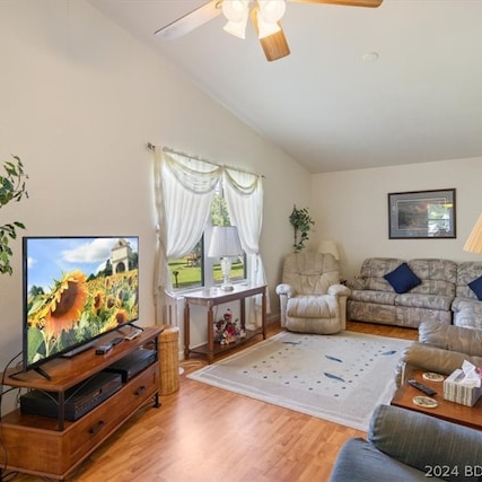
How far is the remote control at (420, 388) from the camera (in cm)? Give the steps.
Edge pixels: (408, 380), (435, 395)
Physical size parallel to the image plane ≈ 15.2 cm
Apparent size = √((435 − 408)² + (395 − 380)²) = 31 px
Focal length ≈ 350 px
Distance = focal length × physical size / apparent size = 350 × 15.2 / 31 = 171.6 cm
